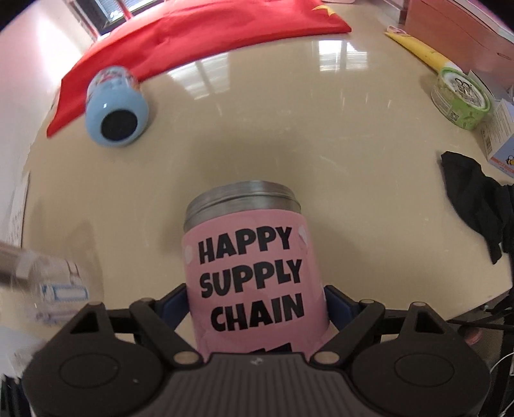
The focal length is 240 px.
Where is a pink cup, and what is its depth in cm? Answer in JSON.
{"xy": [256, 294], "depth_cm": 9.7}
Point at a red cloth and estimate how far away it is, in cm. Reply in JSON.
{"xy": [175, 34], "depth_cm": 32.4}
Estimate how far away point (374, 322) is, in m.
0.072
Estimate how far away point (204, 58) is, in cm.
29.9
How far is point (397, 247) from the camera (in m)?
0.173
